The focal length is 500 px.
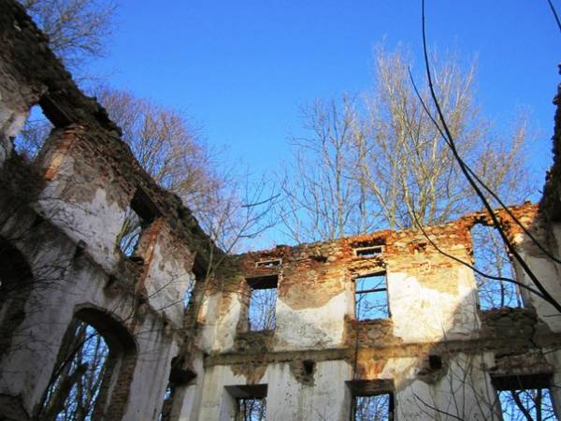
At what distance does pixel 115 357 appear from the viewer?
9.34m

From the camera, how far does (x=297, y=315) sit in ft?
37.3

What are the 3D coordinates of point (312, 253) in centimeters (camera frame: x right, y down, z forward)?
(80, 105, 1239)

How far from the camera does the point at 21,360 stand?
701 cm

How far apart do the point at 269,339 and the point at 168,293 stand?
8.06ft

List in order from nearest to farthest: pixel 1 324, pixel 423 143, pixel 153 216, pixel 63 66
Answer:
pixel 1 324 → pixel 63 66 → pixel 153 216 → pixel 423 143

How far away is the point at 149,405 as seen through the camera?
30.7 feet

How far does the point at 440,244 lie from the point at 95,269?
7.40 meters

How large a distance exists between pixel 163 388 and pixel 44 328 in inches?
127

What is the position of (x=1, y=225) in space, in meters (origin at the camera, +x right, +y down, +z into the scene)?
(-3.61, 0.20, 6.50)

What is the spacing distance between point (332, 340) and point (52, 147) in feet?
21.9

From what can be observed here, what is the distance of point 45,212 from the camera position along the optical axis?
7.96 m

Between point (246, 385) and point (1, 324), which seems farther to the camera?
point (246, 385)

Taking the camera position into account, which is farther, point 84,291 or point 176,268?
point 176,268

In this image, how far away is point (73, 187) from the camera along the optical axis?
863cm

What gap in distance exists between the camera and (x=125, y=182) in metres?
10.1

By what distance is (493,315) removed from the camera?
1003 centimetres

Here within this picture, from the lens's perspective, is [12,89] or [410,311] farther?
[410,311]

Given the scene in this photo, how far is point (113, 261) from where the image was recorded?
922cm

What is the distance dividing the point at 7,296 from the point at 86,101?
420 centimetres

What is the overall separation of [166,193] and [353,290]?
4849 millimetres

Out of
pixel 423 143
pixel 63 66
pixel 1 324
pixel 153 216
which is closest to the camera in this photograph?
pixel 1 324

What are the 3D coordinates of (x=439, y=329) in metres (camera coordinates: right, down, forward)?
(3.21, 2.40, 10.11)
